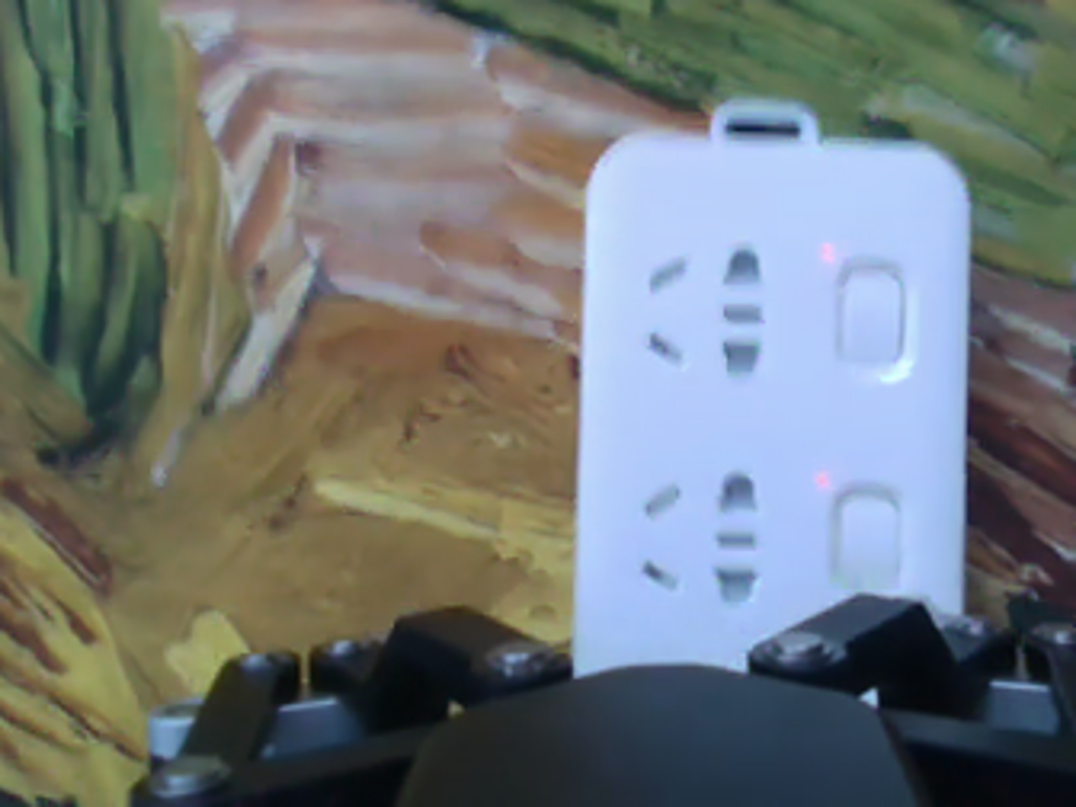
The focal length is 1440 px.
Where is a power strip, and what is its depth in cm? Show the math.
Position in the image: (773, 459)
Edge pixels: (583, 383), (964, 392)
Size in the image = √((964 − 583)² + (392 − 383)²) = 381 px
Physical size ≈ 7.2 cm
Distance from the camera = focal length × physical size ÷ size in the image = 1440 × 7.2 ÷ 381 = 27.2 cm
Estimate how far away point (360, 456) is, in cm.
29.2
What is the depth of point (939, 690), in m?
0.150
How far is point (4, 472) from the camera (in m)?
0.288
